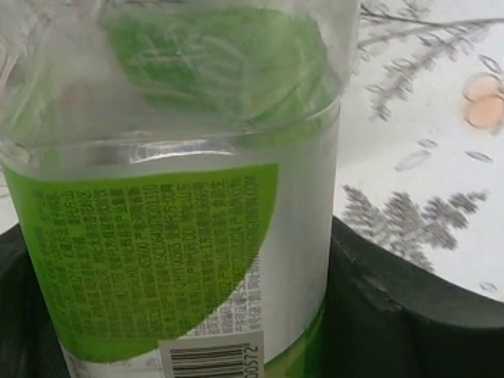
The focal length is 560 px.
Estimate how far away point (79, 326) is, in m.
0.09
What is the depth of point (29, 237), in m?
0.09
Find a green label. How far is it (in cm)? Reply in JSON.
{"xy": [137, 257], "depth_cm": 8.5}
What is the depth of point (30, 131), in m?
0.08
